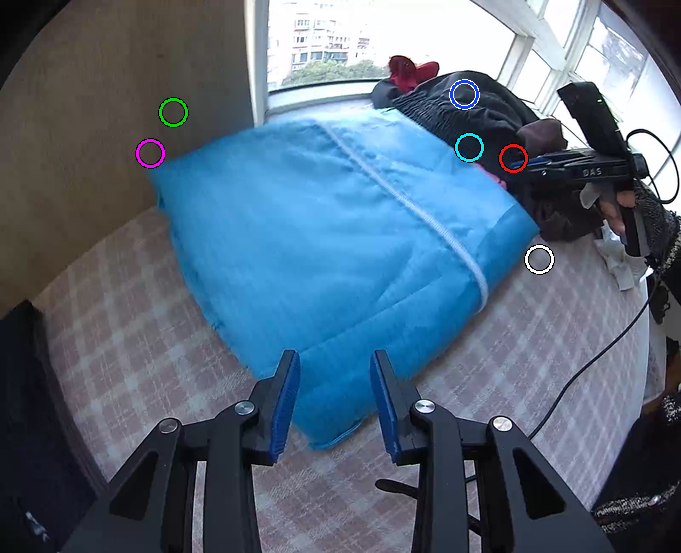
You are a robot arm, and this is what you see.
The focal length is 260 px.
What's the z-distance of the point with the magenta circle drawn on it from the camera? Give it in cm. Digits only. 18.0
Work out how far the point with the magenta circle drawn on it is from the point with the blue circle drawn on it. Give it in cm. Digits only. 37.8
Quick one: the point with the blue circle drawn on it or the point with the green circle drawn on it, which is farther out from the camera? point with the blue circle drawn on it
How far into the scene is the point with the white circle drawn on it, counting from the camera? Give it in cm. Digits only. 25.2
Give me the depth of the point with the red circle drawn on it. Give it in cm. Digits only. 25.7
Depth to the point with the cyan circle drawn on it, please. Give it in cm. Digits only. 27.5
